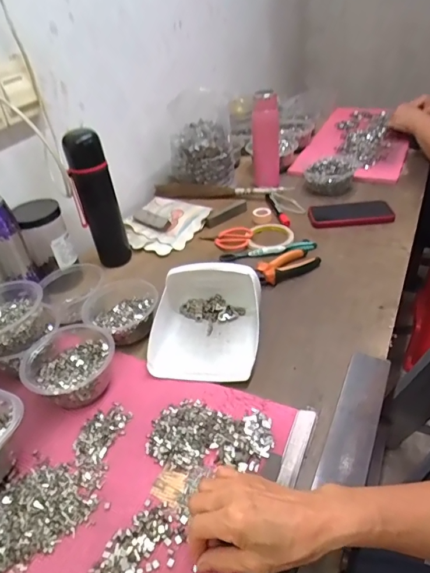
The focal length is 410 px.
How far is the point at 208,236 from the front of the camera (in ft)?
2.802

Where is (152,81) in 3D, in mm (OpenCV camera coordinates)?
(-149, -487, 973)

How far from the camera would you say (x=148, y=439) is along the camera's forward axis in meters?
0.481

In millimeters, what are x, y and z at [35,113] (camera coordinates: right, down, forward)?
(-306, -295, 695)

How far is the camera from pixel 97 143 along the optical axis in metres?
0.694

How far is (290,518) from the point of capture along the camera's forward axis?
0.335 metres

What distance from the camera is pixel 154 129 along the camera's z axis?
100.1 centimetres

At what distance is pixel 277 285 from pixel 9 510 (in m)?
0.487

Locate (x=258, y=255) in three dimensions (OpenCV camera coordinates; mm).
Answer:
(83, -60, 783)

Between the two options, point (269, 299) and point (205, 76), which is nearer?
point (269, 299)

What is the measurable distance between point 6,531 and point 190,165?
2.652 ft

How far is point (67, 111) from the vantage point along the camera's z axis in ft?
2.575

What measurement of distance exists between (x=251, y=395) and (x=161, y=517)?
17.6cm

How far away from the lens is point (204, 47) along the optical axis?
1242mm

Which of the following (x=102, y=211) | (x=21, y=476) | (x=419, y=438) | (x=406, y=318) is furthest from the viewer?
(x=406, y=318)

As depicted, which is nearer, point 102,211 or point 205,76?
point 102,211

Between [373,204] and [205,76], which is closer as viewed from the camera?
[373,204]

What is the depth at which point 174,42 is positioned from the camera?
3.494 feet

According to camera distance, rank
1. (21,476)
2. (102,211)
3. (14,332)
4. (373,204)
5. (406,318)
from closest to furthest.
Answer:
1. (21,476)
2. (14,332)
3. (102,211)
4. (373,204)
5. (406,318)

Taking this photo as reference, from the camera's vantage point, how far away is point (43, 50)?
27.94 inches

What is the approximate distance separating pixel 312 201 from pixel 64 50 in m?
0.588

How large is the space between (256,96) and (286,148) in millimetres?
184

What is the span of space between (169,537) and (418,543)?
0.221 meters
